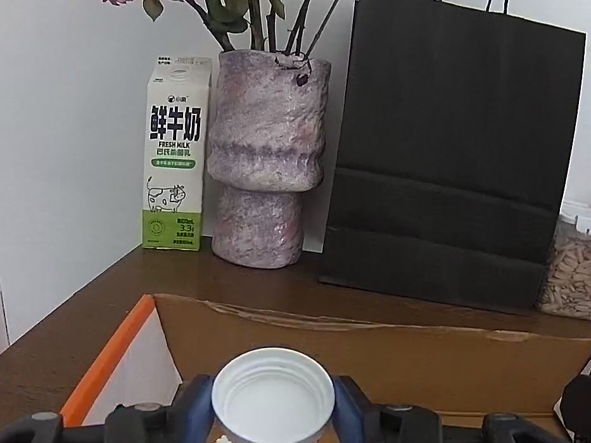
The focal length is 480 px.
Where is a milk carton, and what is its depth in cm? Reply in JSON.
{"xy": [182, 82], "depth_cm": 50.9}
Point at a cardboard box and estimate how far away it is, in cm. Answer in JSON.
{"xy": [467, 373], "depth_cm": 30.8}
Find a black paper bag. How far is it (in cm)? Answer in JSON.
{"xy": [460, 116], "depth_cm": 45.3}
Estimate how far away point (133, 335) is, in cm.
25.8
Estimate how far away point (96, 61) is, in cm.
60.8
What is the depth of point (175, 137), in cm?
52.9
